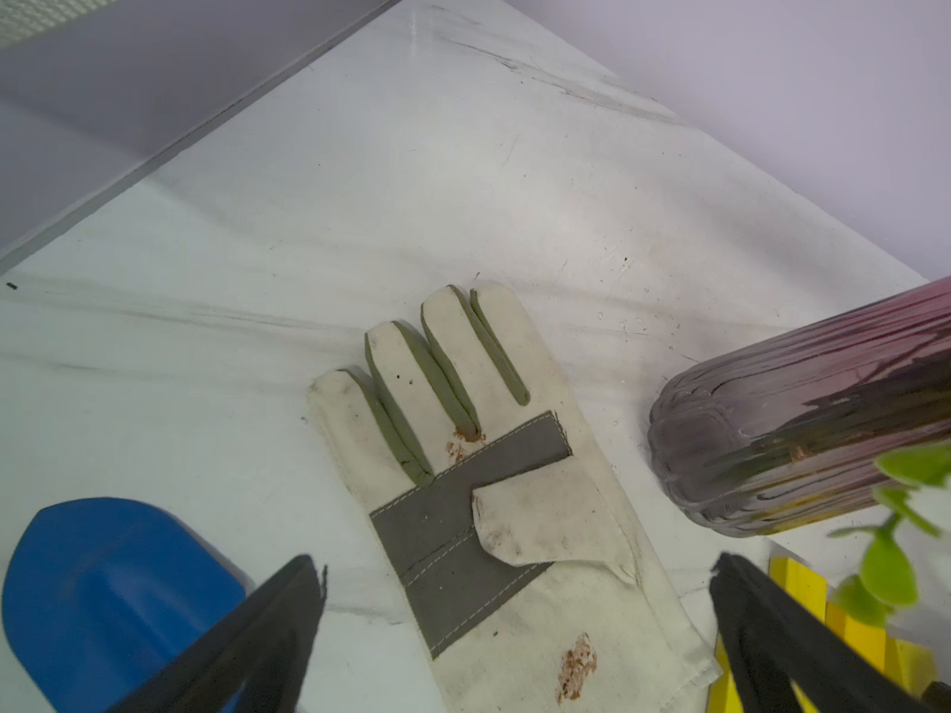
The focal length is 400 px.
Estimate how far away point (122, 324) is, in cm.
21.8
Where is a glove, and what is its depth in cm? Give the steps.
Position in the image: (554, 625)
Edges: (404, 589), (614, 476)
Size in pixels = sqrt((614 - 404)^2 + (589 - 476)^2) = 238 px
True size ≈ 13.6 cm
Distance from the camera = focal length * true size / size in pixels = 400 * 13.6 / 238 = 22.9 cm
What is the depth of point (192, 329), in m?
0.23
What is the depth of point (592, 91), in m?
0.42
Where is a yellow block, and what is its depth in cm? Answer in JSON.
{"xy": [910, 669], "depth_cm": 25.5}
